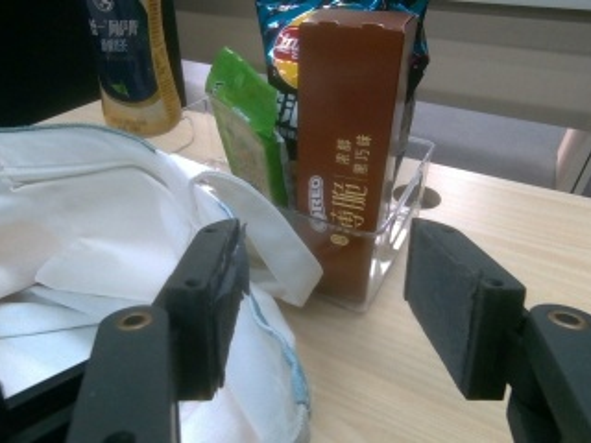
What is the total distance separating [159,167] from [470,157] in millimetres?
1869

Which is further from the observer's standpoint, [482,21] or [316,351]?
[482,21]

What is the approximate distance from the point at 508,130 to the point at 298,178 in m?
2.161

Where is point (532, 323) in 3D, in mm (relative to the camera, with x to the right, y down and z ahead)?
(39, 17, 66)

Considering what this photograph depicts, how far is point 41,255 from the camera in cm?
30.6

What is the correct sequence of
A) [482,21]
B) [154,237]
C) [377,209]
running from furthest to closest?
[482,21] → [154,237] → [377,209]

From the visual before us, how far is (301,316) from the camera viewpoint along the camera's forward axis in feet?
0.969

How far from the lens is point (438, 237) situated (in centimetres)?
8.9

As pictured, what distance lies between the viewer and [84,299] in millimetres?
283

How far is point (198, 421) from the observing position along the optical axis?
0.729 feet

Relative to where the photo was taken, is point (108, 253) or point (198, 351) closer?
point (198, 351)

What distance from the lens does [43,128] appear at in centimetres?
22.0

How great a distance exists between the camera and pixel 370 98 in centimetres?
20.9

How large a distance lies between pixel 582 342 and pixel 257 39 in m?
1.805

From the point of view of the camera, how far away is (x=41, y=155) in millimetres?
234

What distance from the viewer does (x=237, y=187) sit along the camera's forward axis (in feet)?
0.586

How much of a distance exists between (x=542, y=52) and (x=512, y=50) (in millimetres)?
83

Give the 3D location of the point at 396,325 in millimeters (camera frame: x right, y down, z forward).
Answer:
(72, 75, 290)

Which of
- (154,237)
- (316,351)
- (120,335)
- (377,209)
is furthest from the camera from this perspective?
(154,237)

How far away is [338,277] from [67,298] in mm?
196

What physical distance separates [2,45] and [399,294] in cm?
132.3

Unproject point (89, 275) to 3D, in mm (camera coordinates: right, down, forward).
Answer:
(-155, 41, 298)
